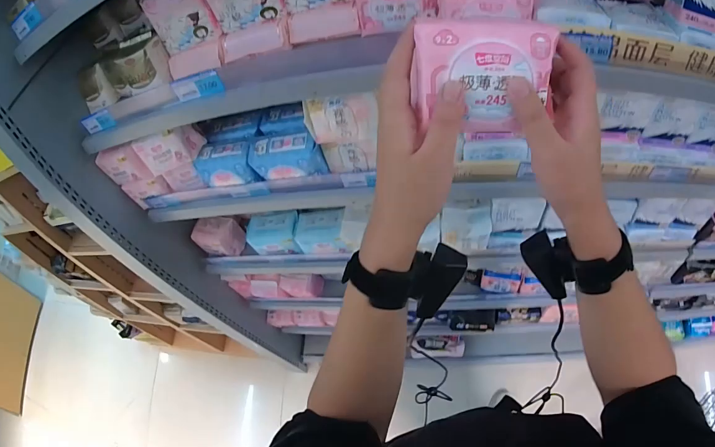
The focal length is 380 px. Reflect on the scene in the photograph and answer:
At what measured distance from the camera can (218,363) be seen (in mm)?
2675

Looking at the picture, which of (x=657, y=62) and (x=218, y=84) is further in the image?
(x=218, y=84)

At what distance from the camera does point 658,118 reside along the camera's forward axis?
1.355ft

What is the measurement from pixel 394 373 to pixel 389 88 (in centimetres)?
25.9

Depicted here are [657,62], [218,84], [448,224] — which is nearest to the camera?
[657,62]

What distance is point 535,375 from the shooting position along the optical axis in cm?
124.0

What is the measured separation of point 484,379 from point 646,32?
130.7 cm

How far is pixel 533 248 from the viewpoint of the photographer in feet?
1.072

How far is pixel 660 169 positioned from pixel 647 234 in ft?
0.716

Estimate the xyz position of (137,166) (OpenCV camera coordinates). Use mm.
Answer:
(-390, -105, 584)

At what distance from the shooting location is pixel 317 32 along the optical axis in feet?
1.514

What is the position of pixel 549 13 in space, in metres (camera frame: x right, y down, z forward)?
(0.203, -0.245, 0.344)

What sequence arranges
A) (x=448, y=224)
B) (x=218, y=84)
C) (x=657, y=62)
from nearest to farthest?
(x=657, y=62)
(x=218, y=84)
(x=448, y=224)

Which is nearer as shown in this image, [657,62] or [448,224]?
[657,62]

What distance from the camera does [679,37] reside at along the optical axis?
293 mm

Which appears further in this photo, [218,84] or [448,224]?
[448,224]

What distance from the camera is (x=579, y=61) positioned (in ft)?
0.765

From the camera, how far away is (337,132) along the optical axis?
0.520 metres

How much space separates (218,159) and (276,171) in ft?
0.349

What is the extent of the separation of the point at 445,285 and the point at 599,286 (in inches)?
5.48

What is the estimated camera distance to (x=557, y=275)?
12.78 inches

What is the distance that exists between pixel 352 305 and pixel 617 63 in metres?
0.400

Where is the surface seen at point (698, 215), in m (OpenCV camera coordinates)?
(0.682, -0.034, 0.545)
